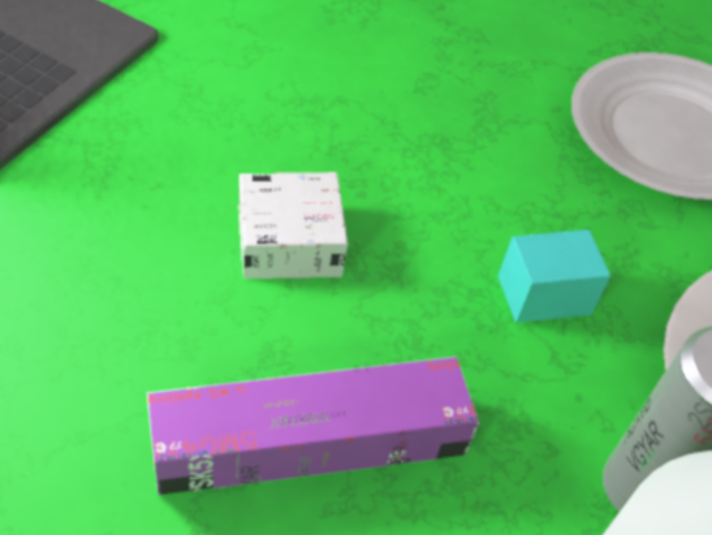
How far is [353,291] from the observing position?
2.228 ft

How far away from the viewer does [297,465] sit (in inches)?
22.65

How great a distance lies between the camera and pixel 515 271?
0.670 m

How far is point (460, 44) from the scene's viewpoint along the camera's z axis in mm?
858

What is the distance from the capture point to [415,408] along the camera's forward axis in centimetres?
58.0

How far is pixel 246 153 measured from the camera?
0.750 m

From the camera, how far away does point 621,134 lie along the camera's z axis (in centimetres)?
80.1

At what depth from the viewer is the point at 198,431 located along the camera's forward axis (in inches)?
21.76

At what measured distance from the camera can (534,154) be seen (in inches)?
30.79
